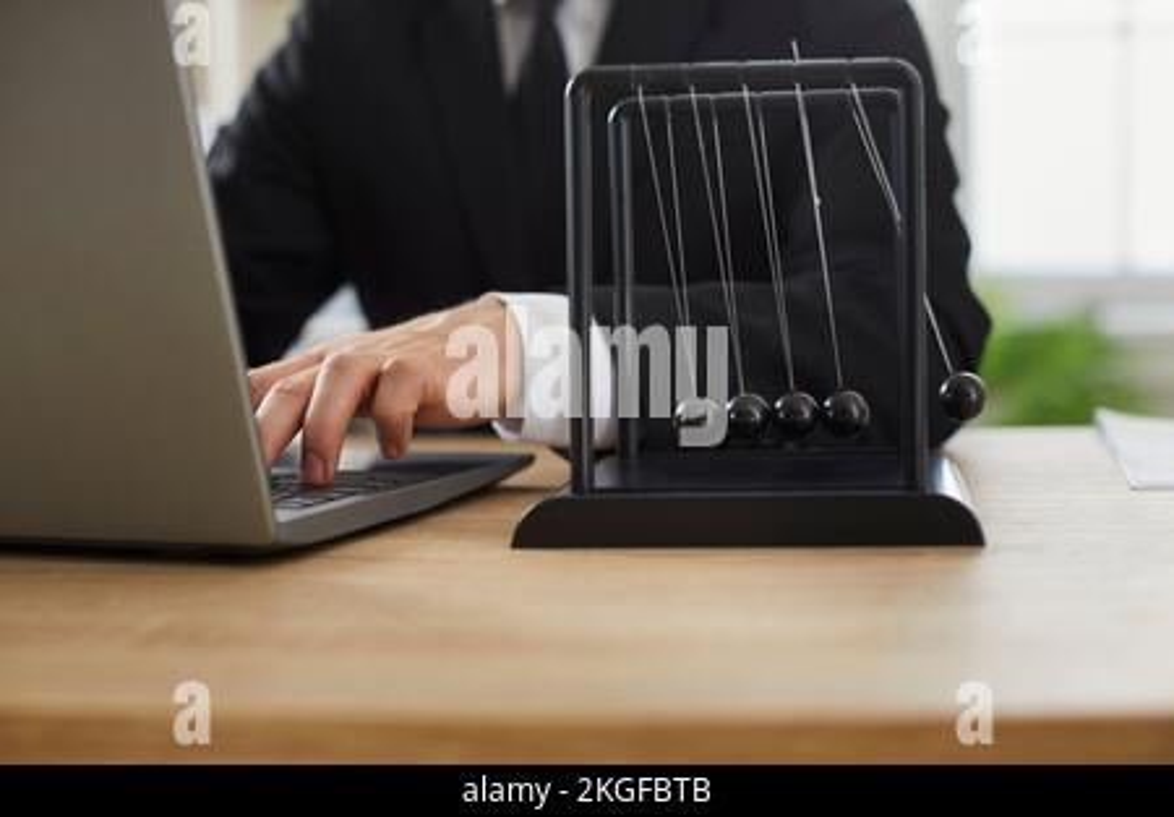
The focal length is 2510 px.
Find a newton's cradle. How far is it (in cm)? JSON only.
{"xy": [786, 421], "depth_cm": 102.4}
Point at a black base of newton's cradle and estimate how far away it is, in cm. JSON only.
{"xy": [760, 518], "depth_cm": 97.3}
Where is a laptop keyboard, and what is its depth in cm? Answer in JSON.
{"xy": [337, 492], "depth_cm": 106.4}
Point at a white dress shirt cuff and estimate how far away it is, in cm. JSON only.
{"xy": [554, 374], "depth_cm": 116.9}
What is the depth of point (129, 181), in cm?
89.1
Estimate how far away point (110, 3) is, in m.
0.883
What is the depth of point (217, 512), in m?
0.934
